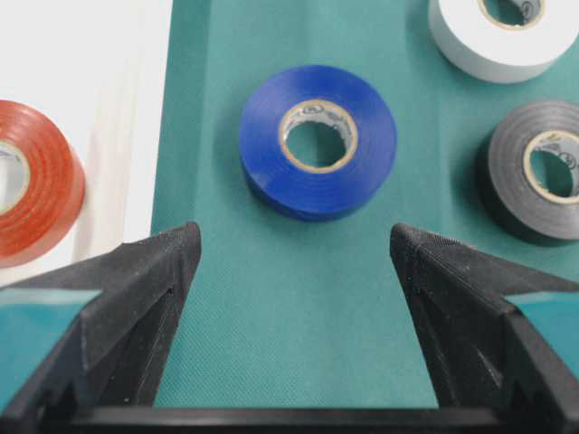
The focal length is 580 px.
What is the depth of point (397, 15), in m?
0.307
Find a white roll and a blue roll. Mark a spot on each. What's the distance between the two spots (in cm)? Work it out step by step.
White roll: pixel (498, 51), depth ≈ 28.4 cm
Blue roll: pixel (328, 95), depth ≈ 27.3 cm
Difference across the image ≈ 8.8 cm
Depth difference = 28.4 - 27.3 = 1.1 cm
Distance = √(difference across the image² + depth difference²) = √(8.8² + 1.1²) = 8.9 cm
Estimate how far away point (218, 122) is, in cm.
28.3
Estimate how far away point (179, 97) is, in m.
0.285
